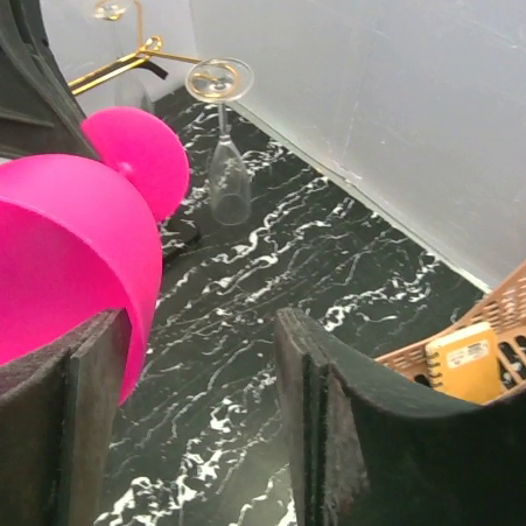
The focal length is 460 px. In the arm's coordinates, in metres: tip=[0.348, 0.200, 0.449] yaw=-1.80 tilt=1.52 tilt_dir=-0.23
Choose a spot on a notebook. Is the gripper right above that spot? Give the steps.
Notebook: at (461, 358)
Spot straight below the gripper: (249, 514)
Offset right in the picture ≈ 0.241 m
Offset up in the picture ≈ 0.131 m
Picture right, in the arm's axes = (cos(yaw), sin(yaw)) = (cos(-1.80), sin(-1.80)) = (-0.227, -0.974)
Picture up, in the arm's axes = (-sin(yaw), cos(yaw)) = (0.974, -0.227)
Move = offset right · picture right + offset up · picture up = 0.241 · (-0.227, -0.974) + 0.131 · (0.974, -0.227) = (0.073, -0.264) m
Goal = tip + move = (0.348, 0.200) + (0.073, -0.264) = (0.421, -0.064) m
Distance to move = √(0.073² + (-0.264)²) = 0.274 m
Lined up (within 0.02 m)? 0.274 ≥ 0.02, so no
